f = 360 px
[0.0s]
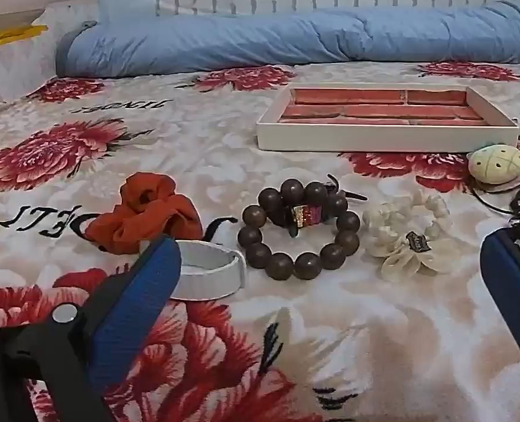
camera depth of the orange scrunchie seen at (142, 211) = 0.310 m
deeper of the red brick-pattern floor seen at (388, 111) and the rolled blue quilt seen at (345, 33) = the rolled blue quilt
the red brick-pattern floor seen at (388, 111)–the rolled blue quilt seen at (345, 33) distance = 0.485 m
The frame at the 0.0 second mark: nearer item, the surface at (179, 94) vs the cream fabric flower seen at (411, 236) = the cream fabric flower seen at (411, 236)
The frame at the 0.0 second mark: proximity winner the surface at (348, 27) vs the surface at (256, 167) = the surface at (256, 167)
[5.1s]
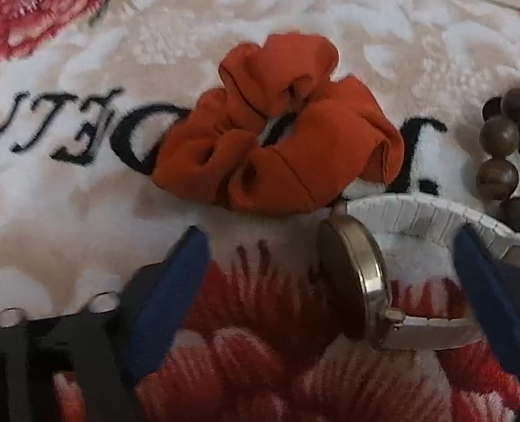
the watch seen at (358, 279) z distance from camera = 0.101 m
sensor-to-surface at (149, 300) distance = 0.084 m
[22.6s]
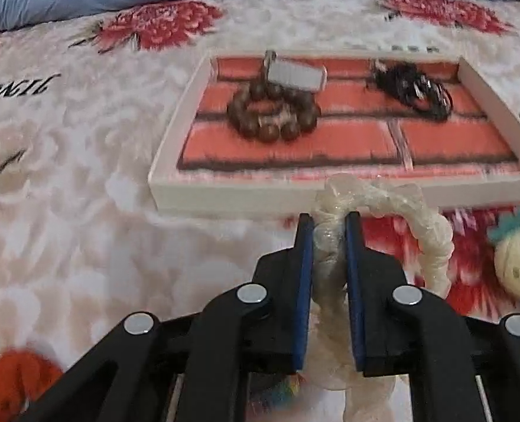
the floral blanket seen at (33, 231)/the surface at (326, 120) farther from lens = the surface at (326, 120)
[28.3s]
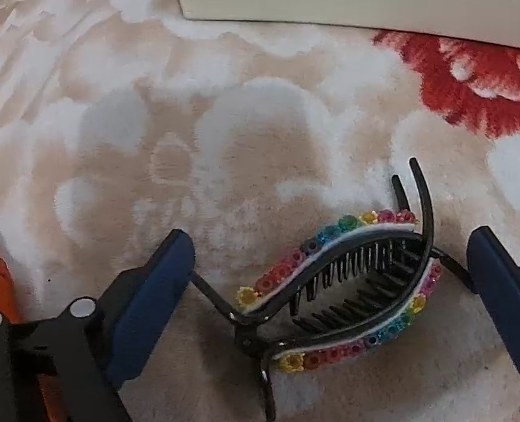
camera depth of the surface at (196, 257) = 0.123 m
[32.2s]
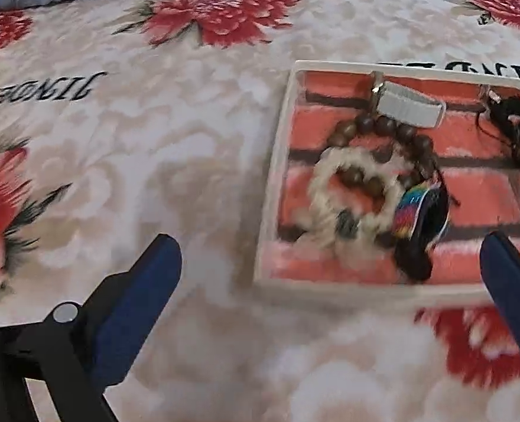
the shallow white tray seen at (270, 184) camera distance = 0.251 m
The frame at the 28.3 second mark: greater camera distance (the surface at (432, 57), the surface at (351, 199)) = the surface at (432, 57)
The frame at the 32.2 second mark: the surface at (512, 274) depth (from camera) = 0.082 m
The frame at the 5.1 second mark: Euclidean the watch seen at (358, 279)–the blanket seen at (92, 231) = 0.111 m
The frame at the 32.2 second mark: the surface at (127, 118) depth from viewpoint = 0.363 m
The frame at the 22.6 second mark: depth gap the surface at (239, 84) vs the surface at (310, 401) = 0.225 m
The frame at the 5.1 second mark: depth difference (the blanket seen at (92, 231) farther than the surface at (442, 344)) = 0.045 m
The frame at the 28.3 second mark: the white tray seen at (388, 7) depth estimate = 0.142 m
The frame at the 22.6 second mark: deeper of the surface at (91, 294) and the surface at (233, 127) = the surface at (233, 127)
